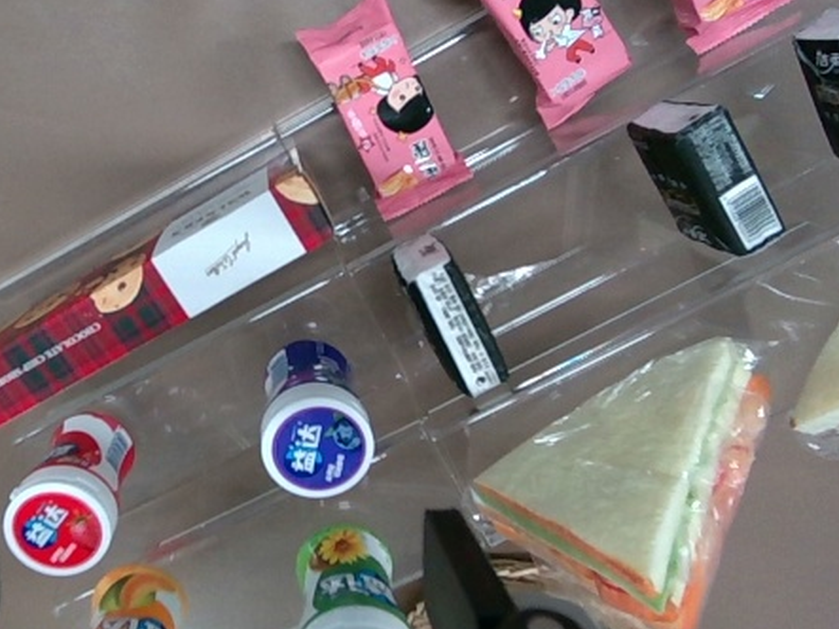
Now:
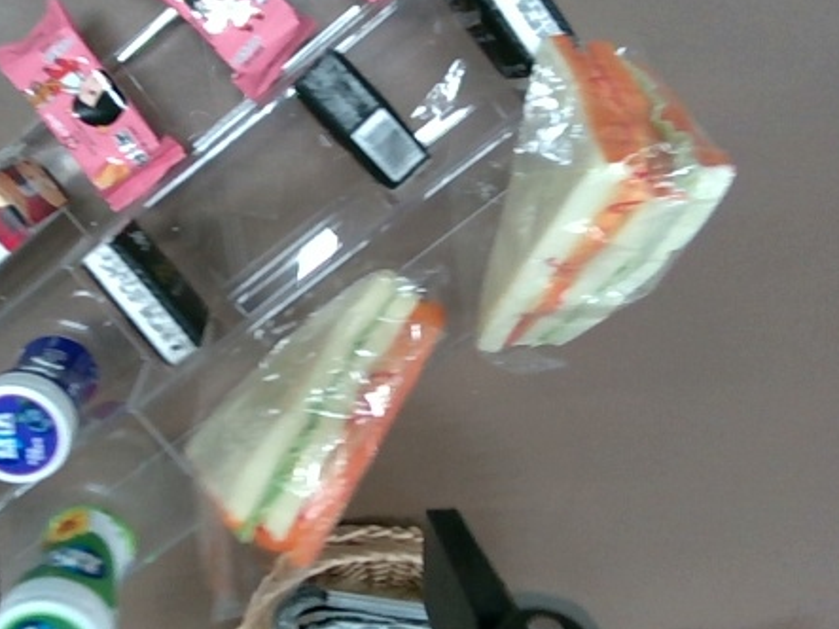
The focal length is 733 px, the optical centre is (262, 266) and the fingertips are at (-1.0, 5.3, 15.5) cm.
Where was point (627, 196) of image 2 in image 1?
out of view
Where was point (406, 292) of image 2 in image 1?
[748, 363]
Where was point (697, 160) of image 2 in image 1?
out of view
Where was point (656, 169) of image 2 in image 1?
out of view
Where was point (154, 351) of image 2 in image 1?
[458, 380]
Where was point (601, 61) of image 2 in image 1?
out of view
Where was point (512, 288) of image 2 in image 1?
out of view
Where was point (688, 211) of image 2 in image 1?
out of view
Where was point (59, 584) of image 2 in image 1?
[381, 615]
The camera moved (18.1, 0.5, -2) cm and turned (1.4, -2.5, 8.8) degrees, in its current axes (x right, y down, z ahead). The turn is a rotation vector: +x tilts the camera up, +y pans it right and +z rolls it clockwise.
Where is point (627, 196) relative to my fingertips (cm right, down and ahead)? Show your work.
In image 1: out of view, so can't triangulate
Depth: about 25.2 cm
Right of the camera: about 12.7 cm
Down from the camera: about -2.4 cm
Offset = (right, down, depth) - fingertips = (12.7, -2.4, 25.2) - (-1.0, 5.3, 15.5) = (13.7, -7.7, 9.7) cm
Between the fingers? no
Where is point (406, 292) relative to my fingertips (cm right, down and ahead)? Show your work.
In image 1: (748, 363)
Lens distortion: small
Without the rotation = (748, 363) rotated by (-1.4, 2.5, -8.8) degrees = (808, 304)
Parallax in x = 808 - 406 = 402 px
Pixels from centre = 808 - 262 = 546 px
Depth = (focal length * move right - pixels from centre * move ahead) / parallax = (733 * 18.1 - 546 * (-2)) / 402 = (13267.3 - (-1092)) / 402 = 14359.3 / 402 = 35.7 cm
Right of the camera = (x - centre x) * depth / focal length = (406 - 262) * 35.7 / 733 = 7.0 cm
Down from the camera = (y - centre y) * depth / focal length = (292 - 266) * 35.7 / 733 = 1.3 cm
Offset = (right, down, depth) - fingertips = (7.0, 1.3, 35.7) - (-1.0, 5.3, 15.5) = (8.0, -4.0, 20.2) cm
Between the fingers? no
